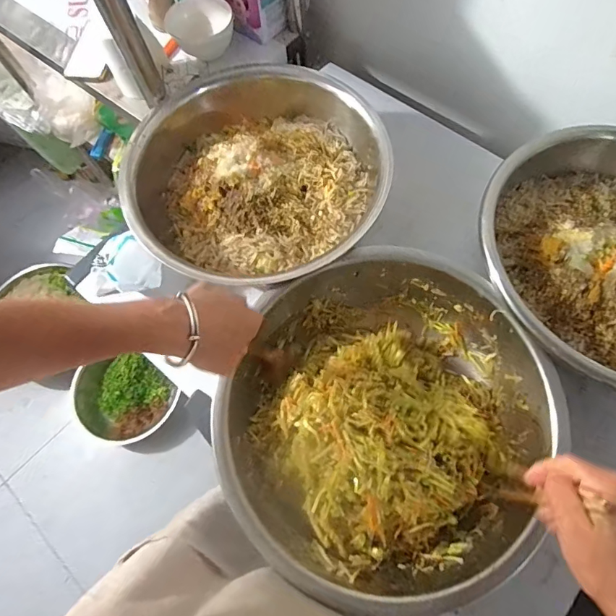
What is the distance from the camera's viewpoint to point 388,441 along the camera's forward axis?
495 millimetres

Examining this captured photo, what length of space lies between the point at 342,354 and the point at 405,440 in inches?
5.05

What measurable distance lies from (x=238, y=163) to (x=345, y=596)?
21.67 inches

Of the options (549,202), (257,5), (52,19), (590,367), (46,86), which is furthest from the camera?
(46,86)

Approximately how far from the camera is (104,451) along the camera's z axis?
155.1 cm

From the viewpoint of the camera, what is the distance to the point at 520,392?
1.773 feet

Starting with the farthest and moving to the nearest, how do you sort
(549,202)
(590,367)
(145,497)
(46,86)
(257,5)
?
1. (145,497)
2. (46,86)
3. (257,5)
4. (549,202)
5. (590,367)

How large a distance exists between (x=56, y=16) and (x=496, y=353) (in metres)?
1.107

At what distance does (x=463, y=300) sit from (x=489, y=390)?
127 millimetres

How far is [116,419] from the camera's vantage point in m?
1.481

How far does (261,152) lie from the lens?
2.134ft

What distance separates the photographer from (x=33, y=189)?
1662 millimetres

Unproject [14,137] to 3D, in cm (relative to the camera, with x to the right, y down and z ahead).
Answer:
(-125.9, -73.7, 187.1)

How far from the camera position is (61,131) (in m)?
1.218

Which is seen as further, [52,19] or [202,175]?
[52,19]

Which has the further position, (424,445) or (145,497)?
(145,497)

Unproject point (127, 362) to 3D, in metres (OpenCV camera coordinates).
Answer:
(-0.593, 0.176, 1.475)

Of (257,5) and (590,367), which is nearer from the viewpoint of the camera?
(590,367)

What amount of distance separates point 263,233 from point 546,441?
1.470 feet

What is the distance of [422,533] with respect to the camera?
50.1 cm

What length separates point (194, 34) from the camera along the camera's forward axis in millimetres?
781

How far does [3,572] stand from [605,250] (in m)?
1.835

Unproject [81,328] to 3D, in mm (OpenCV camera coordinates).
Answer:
(-165, 14, 326)
